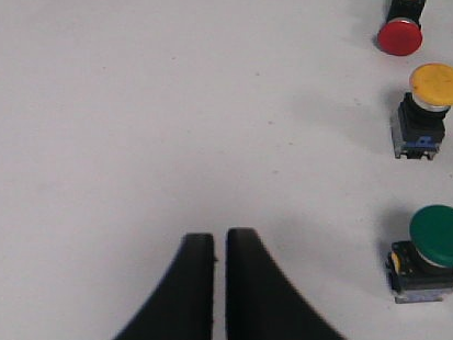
To fit around the red cap at 400,34, the fingers should spread 37 mm.
By my estimate, the yellow button at 437,83 is 374 mm from the camera.
The red cap at 400,34 appears at a camera distance of 473 mm.
